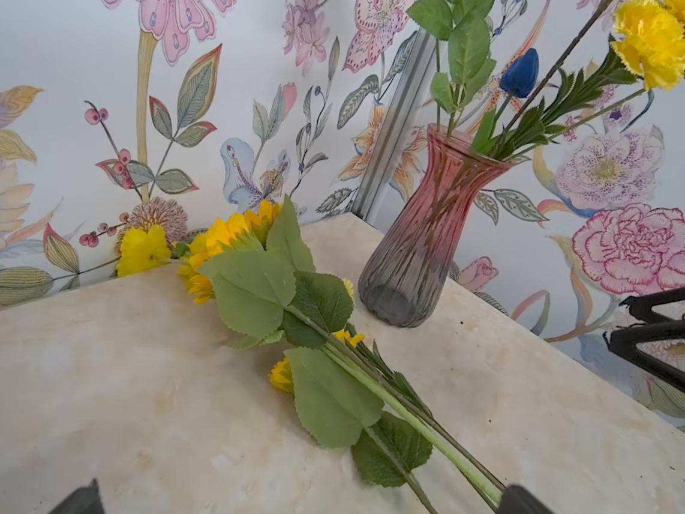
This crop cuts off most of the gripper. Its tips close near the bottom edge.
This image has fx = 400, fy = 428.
(1) Are my fingertips within 10 centimeters of the green stem located at column 412, row 482?
Solution: no
(2) What's the distance between the gripper's fingertips and the pink vase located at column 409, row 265 in cm? Tell me briefly.
Solution: 41.5 centimeters from the fingertips.
